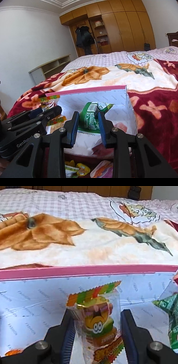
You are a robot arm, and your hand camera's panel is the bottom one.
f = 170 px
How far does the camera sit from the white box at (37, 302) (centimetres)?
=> 22.8
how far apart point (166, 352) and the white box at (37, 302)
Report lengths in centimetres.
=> 19.2
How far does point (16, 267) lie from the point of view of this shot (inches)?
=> 14.3
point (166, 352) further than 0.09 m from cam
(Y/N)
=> N
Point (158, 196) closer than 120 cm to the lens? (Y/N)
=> N
